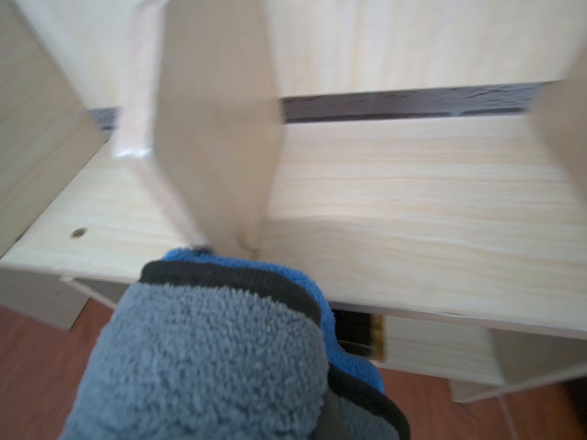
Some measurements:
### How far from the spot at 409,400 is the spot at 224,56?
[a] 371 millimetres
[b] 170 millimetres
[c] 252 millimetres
a

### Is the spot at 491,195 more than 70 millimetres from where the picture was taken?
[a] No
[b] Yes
b

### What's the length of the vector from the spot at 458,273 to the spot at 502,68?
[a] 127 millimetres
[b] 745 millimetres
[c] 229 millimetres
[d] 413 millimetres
a

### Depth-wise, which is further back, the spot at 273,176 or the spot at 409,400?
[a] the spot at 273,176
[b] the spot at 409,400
b

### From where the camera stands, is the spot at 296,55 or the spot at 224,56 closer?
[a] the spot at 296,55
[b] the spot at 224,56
b

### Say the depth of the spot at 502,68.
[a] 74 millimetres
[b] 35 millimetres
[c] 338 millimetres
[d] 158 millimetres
d

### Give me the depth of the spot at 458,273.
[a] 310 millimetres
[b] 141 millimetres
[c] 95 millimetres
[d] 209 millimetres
b

